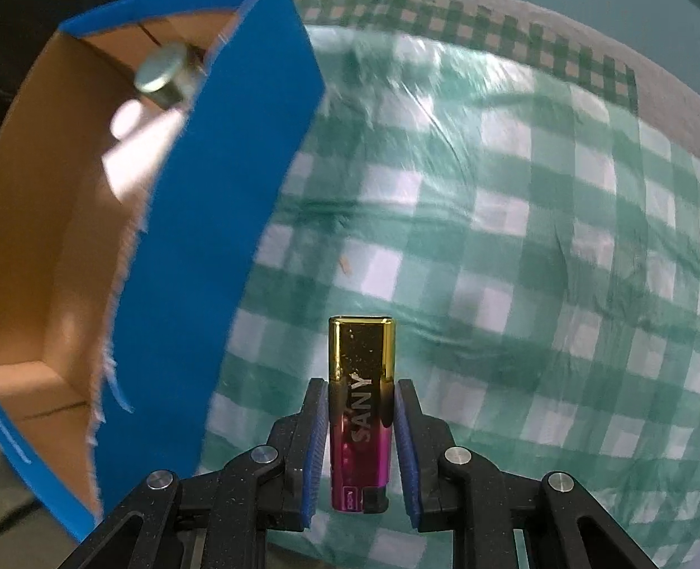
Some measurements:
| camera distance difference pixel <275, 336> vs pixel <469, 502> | 14.7 cm. |
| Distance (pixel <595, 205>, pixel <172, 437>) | 29.5 cm. |
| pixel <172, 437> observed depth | 15.9 cm. |
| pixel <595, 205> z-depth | 18.1 cm. |
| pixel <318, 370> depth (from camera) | 19.9 cm. |
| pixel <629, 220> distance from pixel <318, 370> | 23.3 cm. |
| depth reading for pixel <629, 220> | 17.5 cm. |
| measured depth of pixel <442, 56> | 20.1 cm. |
